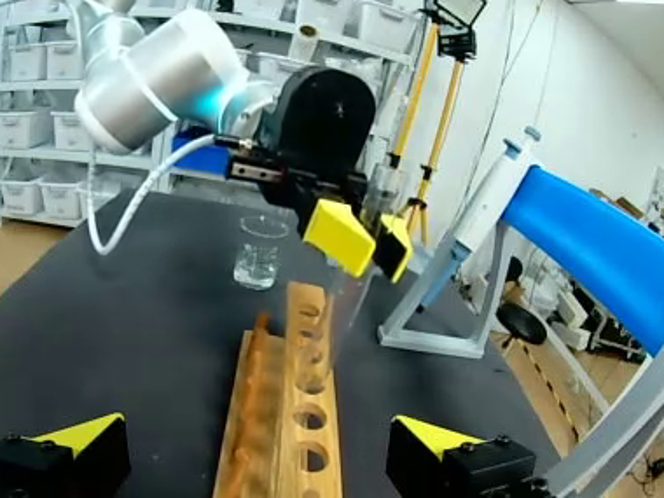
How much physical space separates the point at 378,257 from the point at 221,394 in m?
0.200

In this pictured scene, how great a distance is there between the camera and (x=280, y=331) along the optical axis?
16.43 inches

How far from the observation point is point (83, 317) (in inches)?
12.97

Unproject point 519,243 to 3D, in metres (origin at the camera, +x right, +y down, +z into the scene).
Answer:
(1.491, -0.078, 2.647)

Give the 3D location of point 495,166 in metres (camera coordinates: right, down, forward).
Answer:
(0.170, -0.086, 0.349)

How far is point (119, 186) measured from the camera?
1842 mm

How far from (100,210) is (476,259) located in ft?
8.951

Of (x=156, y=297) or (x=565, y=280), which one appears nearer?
(x=156, y=297)

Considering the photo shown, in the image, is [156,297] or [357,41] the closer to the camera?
[156,297]

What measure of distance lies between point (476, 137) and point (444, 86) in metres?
0.427

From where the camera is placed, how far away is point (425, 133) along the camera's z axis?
2368 mm

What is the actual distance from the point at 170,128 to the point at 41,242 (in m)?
1.052

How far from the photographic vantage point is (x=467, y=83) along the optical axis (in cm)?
227.5

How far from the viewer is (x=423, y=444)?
82 millimetres

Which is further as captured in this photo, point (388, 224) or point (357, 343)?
point (357, 343)

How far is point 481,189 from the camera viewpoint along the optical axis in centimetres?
35.6

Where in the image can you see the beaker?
(262, 250)

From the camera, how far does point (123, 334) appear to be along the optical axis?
0.328 metres
